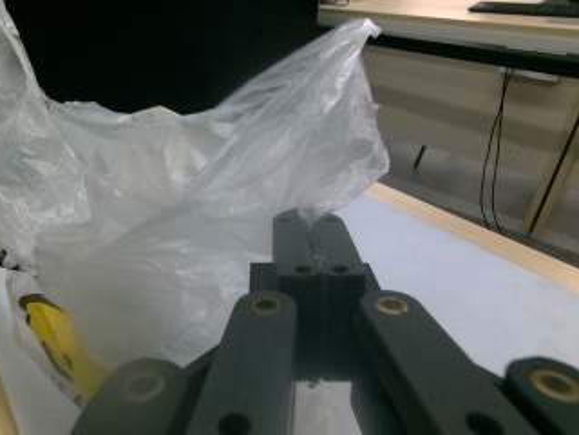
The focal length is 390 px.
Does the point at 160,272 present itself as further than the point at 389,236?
No

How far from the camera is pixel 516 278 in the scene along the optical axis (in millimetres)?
462

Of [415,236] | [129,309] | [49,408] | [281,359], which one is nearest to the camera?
[281,359]

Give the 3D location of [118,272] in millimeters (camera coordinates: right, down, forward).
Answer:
(-72, 23, 161)

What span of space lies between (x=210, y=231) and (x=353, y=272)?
93mm

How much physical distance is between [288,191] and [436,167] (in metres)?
1.993

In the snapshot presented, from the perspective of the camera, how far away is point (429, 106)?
161.6cm

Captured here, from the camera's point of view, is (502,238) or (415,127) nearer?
(502,238)

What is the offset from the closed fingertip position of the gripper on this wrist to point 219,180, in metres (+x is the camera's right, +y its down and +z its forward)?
(-0.032, -0.022, 0.051)

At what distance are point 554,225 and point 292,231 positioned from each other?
71.45 inches

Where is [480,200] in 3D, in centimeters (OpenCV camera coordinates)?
(82.8, -7.5, 174.9)

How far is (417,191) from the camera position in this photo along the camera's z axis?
72.87 inches

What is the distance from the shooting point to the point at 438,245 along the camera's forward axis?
512 mm

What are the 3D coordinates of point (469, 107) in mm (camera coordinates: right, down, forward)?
(678, -414, 1515)

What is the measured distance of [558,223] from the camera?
1605 mm

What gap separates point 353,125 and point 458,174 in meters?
1.940

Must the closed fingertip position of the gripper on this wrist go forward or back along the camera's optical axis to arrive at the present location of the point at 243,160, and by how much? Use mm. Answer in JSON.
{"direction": "forward", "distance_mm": 51}

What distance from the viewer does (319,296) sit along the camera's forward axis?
0.275 ft

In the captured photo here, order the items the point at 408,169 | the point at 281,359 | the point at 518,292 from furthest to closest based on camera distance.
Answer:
1. the point at 408,169
2. the point at 518,292
3. the point at 281,359

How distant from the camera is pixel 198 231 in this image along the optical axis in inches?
6.42

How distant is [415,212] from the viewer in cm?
59.0

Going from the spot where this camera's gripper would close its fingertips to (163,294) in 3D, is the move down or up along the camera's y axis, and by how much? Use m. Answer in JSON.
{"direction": "down", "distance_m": 0.025}

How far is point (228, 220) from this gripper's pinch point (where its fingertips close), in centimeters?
5.6

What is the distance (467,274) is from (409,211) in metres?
0.152

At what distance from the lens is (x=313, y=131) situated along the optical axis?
0.162 meters

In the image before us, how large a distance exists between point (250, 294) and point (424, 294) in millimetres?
405

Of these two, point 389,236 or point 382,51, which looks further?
point 382,51
